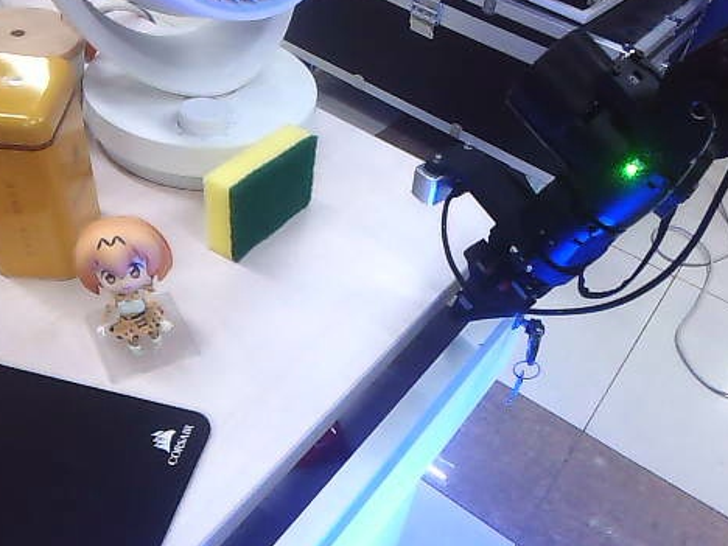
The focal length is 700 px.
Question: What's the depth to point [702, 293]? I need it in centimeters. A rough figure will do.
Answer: About 172 centimeters from the camera.

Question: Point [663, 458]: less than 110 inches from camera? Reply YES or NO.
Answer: YES

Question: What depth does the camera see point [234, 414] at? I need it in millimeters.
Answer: Point [234, 414] sits about 452 millimeters away.

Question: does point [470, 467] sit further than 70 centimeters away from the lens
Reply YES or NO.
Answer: YES

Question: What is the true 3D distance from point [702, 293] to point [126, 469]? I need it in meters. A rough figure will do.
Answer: They're about 1.63 meters apart.

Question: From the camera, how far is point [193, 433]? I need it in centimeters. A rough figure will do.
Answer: 43 centimeters, roughly.

